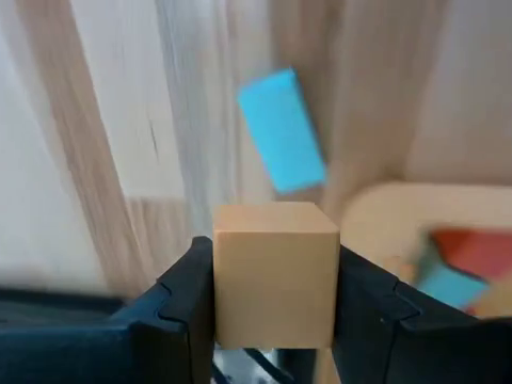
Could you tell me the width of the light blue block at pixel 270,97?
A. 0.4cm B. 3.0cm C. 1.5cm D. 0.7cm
B
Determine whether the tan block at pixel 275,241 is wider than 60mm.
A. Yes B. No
B
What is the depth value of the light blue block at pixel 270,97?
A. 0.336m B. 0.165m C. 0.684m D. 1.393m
B
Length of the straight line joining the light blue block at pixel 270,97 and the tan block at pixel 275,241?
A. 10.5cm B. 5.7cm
A
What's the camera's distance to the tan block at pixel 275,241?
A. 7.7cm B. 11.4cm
A
